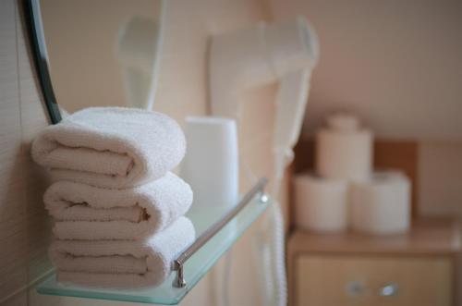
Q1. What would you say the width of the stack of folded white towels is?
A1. 5.1 inches

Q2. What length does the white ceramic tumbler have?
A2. 4.9 inches

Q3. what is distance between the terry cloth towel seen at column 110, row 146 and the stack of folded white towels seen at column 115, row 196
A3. 1.8 inches

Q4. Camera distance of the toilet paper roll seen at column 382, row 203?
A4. 78.8 inches

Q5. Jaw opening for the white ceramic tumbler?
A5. 2.6 inches

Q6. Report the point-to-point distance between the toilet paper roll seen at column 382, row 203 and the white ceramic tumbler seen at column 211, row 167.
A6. 34.1 inches

